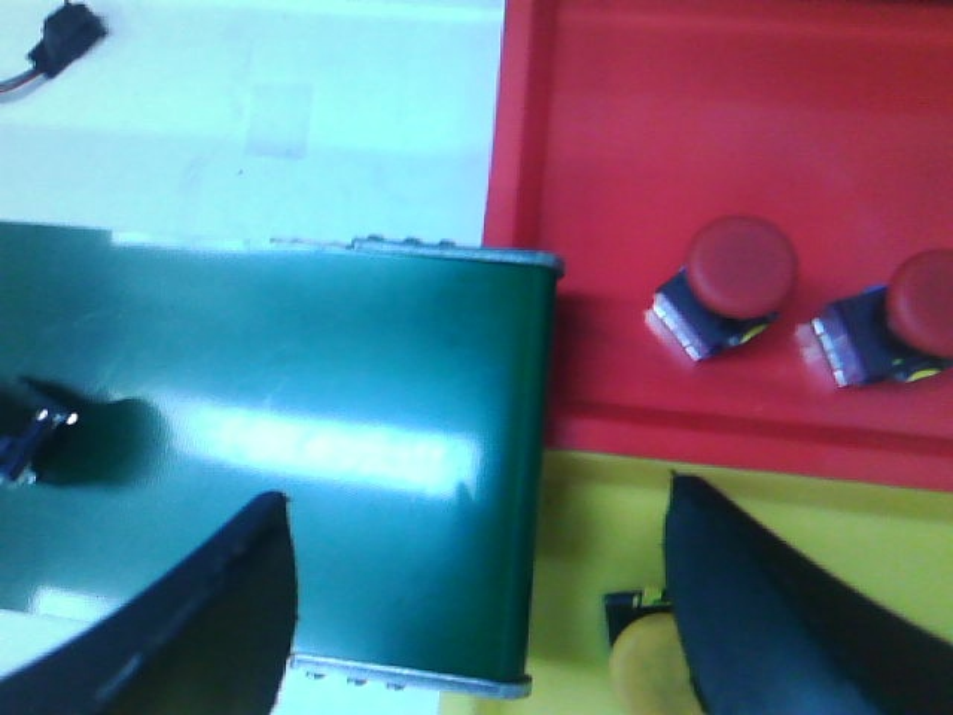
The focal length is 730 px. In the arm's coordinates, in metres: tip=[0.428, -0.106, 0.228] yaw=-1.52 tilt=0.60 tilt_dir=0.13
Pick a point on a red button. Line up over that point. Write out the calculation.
Red button: pixel (742, 261)
Going straight down, the gripper lands at: (511, 531)
Offset right in the image ≈ 0.084 m
Offset up in the image ≈ 0.091 m
Image right, in the arm's axes = (cos(yaw), sin(yaw)) = (cos(-1.52), sin(-1.52)) = (0.051, -0.999)
Image up, in the arm's axes = (-sin(yaw), cos(yaw)) = (0.999, 0.051)
Move = offset right × image right + offset up × image up = 0.084 × (0.051, -0.999) + 0.091 × (0.999, 0.051) = (0.095, -0.079) m
Goal = tip + move = (0.428, -0.106) + (0.095, -0.079) = (0.523, -0.185) m
Distance to move = √(0.095² + (-0.079)²) = 0.124 m
Lined up before the move (within 0.02 m)? 0.124 ≥ 0.02, so no
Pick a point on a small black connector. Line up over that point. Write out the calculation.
Small black connector: pixel (70, 30)
Going straight down, the gripper lands at: (511, 531)
Offset right in the image ≈ -0.218 m
Offset up in the image ≈ 0.250 m
Image right, in the arm's axes = (cos(yaw), sin(yaw)) = (cos(-1.52), sin(-1.52)) = (0.051, -0.999)
Image up, in the arm's axes = (-sin(yaw), cos(yaw)) = (0.999, 0.051)
Move = offset right × image right + offset up × image up = -0.218 × (0.051, -0.999) + 0.250 × (0.999, 0.051) = (0.239, 0.231) m
Goal = tip + move = (0.428, -0.106) + (0.239, 0.231) = (0.667, 0.125) m
Distance to move = √(0.239² + 0.231²) = 0.332 m
Lined up before the move (within 0.02 m)? 0.332 ≥ 0.02, so no
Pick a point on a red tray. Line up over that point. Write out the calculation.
Red tray: pixel (660, 118)
Going straight down, the gripper lands at: (511, 531)
Offset right in the image ≈ 0.076 m
Offset up in the image ≈ 0.190 m
Image right, in the arm's axes = (cos(yaw), sin(yaw)) = (cos(-1.52), sin(-1.52)) = (0.051, -0.999)
Image up, in the arm's axes = (-sin(yaw), cos(yaw)) = (0.999, 0.051)
Move = offset right × image right + offset up × image up = 0.076 × (0.051, -0.999) + 0.190 × (0.999, 0.051) = (0.194, -0.066) m
Goal = tip + move = (0.428, -0.106) + (0.194, -0.066) = (0.622, -0.172) m
Distance to move = √(0.194² + (-0.066)²) = 0.205 m
Lined up before the move (within 0.02 m)? 0.205 ≥ 0.02, so no
